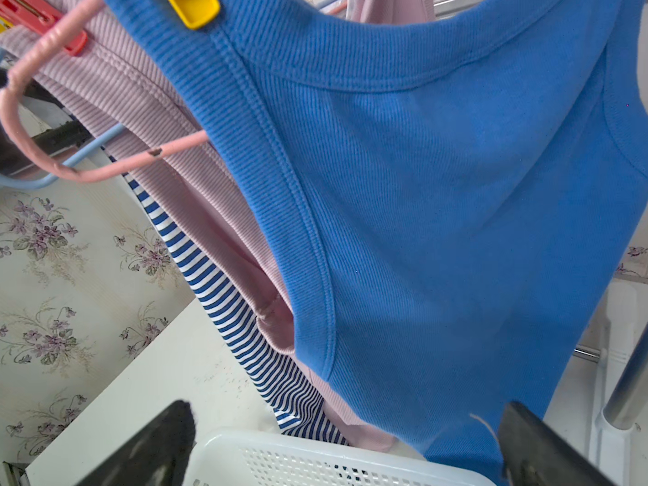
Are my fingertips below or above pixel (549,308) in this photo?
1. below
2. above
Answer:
1
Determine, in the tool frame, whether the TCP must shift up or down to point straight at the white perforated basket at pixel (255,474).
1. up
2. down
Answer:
2
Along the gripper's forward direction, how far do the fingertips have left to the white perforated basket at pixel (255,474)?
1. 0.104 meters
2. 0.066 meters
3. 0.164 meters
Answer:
3
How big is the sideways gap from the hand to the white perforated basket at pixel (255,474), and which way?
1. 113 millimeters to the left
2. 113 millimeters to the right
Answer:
1
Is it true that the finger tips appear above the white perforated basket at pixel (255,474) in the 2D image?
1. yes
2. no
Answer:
1
